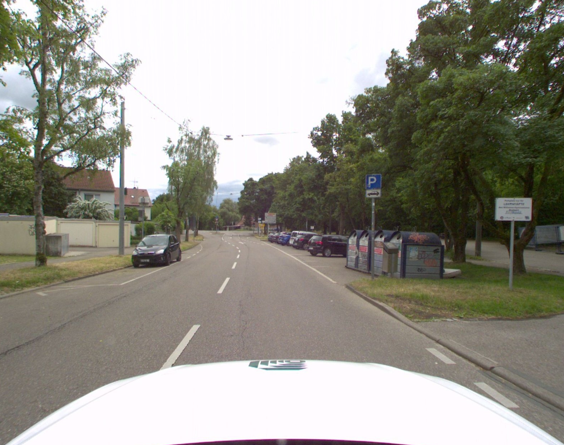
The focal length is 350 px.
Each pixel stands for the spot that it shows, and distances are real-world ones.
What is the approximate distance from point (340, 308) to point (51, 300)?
22.9 ft

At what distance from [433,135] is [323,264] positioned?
8593 millimetres

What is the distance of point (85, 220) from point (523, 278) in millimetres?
32110

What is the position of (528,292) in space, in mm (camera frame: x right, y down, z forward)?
(5410, 1523, 7792)

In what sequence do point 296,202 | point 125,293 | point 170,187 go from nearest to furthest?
point 125,293, point 170,187, point 296,202

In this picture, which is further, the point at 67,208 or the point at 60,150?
the point at 67,208

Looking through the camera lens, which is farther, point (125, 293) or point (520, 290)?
point (125, 293)

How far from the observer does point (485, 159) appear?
8.08m

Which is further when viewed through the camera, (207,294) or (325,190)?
(325,190)

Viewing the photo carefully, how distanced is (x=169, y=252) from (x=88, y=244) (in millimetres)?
18155

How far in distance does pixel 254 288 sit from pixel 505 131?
7931mm

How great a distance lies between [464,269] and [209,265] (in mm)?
11136

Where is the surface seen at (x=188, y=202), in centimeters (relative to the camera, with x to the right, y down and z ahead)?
(-1019, -210, 3724)

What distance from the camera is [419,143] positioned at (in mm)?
10695

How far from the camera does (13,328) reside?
5.73 m

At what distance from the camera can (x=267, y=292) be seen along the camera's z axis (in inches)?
349

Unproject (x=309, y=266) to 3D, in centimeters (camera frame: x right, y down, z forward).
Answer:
(116, 193, 1544)

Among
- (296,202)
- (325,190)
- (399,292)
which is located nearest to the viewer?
(399,292)

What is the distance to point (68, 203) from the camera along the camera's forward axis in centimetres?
3968

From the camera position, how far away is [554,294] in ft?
24.8

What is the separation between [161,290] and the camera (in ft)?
30.9

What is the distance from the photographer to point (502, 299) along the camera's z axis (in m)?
6.94

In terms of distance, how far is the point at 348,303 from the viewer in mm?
7419
